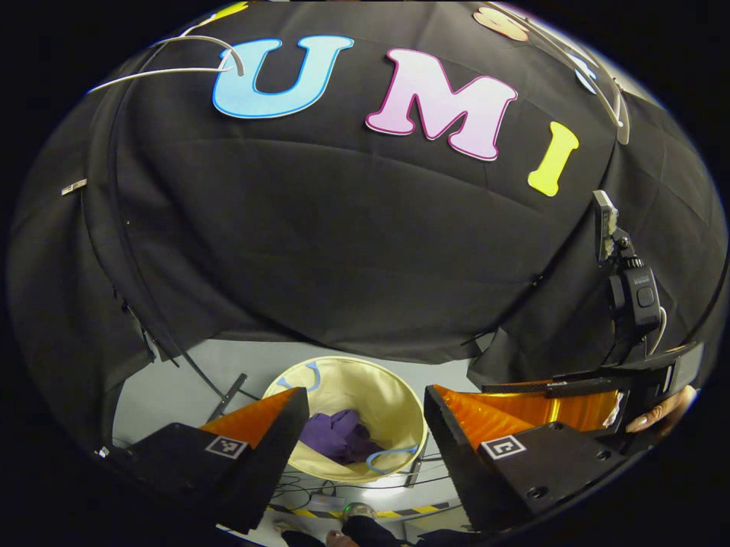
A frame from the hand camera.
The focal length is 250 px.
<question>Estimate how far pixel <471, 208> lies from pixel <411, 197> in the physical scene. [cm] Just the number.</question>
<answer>17.2</answer>
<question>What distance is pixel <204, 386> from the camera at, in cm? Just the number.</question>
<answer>80.0</answer>
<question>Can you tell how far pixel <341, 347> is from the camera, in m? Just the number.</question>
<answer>1.050</answer>
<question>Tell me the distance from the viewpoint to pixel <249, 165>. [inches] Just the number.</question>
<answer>19.3</answer>
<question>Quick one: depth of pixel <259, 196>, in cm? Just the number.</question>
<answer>55.7</answer>
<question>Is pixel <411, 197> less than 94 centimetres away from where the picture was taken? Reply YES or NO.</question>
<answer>YES</answer>
